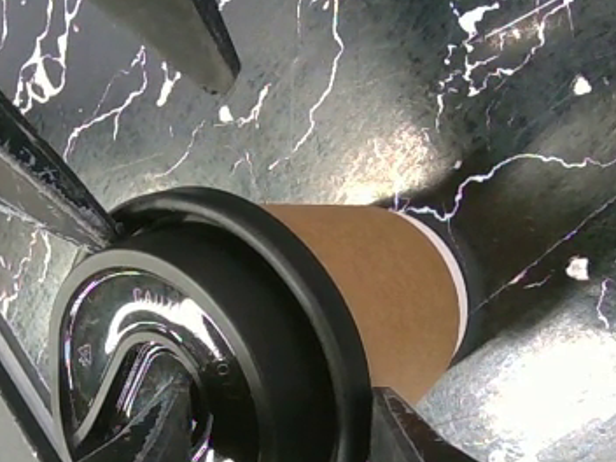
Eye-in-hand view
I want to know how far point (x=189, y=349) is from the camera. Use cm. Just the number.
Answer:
14.0
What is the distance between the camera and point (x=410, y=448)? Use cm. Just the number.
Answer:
10.1
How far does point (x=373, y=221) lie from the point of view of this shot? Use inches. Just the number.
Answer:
7.7
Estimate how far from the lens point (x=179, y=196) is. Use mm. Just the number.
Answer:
150
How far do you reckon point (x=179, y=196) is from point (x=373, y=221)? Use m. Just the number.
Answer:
0.064
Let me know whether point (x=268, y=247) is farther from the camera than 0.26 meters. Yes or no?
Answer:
no
